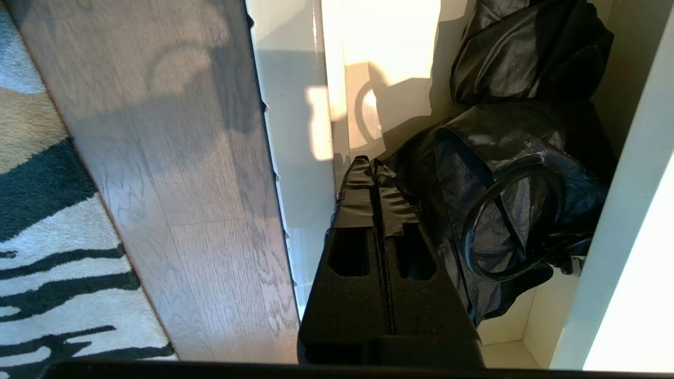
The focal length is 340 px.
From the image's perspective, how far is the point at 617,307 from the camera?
14.2cm

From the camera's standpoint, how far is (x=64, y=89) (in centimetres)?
45.6

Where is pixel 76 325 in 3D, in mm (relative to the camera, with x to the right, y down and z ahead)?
(-486, 253, 625)

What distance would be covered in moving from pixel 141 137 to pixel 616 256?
1.811 feet

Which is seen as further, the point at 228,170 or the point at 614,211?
the point at 228,170

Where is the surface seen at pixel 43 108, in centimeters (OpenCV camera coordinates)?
(-39.9, -11.2, 45.6)

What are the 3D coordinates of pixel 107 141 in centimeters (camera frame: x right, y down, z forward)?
(-33.8, -7.2, 49.3)

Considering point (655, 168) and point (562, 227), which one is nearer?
point (655, 168)

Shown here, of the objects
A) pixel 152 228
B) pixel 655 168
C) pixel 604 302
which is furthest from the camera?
pixel 152 228

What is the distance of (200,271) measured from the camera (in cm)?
61.8

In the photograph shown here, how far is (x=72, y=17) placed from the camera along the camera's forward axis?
421mm

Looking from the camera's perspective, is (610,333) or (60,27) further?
(60,27)

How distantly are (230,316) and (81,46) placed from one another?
0.515m

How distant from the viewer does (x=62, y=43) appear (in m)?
0.432

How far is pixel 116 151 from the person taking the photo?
50.2 centimetres

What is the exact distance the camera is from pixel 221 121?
501 mm

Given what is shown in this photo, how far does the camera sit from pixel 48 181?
1.646ft

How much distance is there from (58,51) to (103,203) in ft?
0.741

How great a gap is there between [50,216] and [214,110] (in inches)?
12.35

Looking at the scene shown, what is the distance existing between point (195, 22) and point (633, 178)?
48.4 cm

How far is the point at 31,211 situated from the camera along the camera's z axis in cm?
51.8

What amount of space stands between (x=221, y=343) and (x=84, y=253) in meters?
0.316

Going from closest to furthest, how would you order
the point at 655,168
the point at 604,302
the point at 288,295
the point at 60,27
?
the point at 655,168
the point at 604,302
the point at 60,27
the point at 288,295
